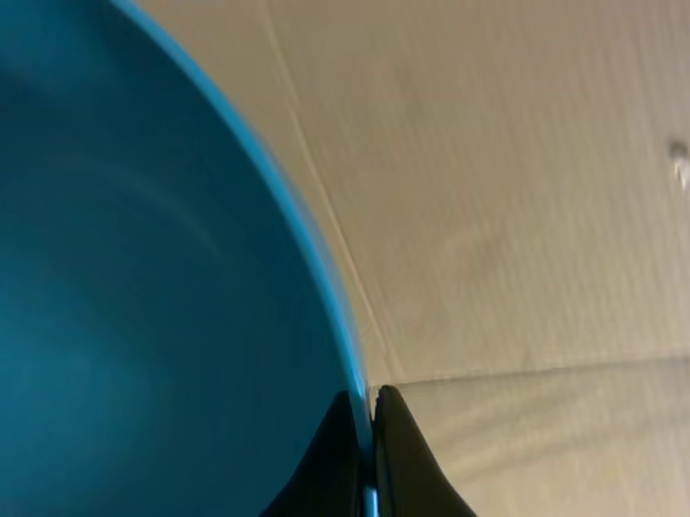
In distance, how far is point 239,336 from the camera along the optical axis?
128mm

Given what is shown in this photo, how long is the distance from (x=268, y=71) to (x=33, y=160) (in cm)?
18.1

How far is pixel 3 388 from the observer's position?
15.0cm

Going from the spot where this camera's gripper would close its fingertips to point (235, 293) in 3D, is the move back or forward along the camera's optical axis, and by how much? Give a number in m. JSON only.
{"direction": "forward", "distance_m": 0.032}

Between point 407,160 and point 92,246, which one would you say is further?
point 407,160

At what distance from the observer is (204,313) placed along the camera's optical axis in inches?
5.16

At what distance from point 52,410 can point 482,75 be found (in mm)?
248

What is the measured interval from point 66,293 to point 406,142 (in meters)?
0.198

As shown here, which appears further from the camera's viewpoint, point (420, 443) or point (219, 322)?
point (219, 322)

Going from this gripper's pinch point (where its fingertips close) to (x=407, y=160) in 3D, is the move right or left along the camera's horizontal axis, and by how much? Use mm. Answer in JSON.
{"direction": "right", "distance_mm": 36}

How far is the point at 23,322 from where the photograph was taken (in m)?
0.146

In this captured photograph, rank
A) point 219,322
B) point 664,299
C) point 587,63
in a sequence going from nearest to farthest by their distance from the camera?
point 219,322 < point 587,63 < point 664,299

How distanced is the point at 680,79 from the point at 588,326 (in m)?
0.143

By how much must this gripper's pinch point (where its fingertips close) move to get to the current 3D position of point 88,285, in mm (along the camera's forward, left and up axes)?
(46, 79, 26)

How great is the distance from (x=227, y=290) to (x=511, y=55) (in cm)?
20.7

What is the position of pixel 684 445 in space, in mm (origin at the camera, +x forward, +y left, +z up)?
(284, -213, -117)

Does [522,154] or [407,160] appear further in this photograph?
[407,160]

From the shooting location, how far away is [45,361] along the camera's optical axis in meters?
0.147

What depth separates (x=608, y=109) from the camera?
241mm

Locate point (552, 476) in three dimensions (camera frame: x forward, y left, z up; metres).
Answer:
(0.320, -0.145, -0.152)

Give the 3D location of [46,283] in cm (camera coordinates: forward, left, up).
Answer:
(14.3, 9.0, -0.8)

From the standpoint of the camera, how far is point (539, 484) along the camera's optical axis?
1.067 ft

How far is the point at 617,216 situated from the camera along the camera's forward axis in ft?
0.838

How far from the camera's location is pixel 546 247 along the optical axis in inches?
10.70

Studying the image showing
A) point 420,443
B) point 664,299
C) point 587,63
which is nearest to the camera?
point 420,443

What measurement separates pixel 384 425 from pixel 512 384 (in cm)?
25.7

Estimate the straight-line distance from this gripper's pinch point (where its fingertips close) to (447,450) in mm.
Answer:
278
